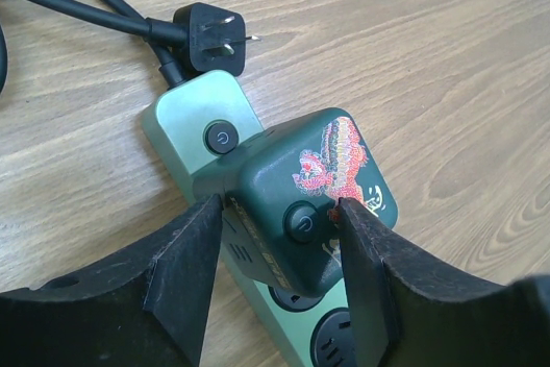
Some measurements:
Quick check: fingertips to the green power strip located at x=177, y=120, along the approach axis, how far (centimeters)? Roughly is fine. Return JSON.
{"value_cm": 5}
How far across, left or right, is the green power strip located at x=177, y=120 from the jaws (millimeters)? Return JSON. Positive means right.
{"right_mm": -47}
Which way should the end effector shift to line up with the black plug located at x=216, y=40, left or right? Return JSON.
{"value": "left"}
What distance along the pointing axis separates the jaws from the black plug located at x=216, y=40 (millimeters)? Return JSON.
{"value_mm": 93}
